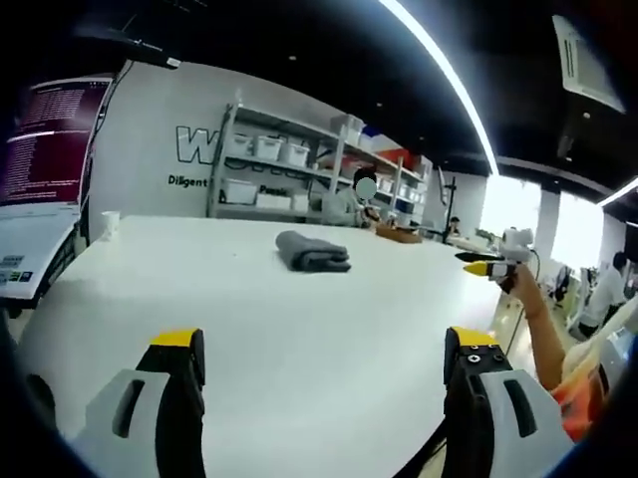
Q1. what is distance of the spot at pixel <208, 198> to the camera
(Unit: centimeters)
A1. 244.3 centimeters.

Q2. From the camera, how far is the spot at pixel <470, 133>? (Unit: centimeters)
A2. 302.9 centimeters.

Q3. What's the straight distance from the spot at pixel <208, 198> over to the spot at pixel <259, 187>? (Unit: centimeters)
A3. 74.7 centimeters.

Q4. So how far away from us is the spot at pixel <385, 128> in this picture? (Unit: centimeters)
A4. 386.3 centimeters.

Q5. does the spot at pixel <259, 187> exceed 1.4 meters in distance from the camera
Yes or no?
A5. Yes.

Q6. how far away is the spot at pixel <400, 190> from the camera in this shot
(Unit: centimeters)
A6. 378.6 centimeters.

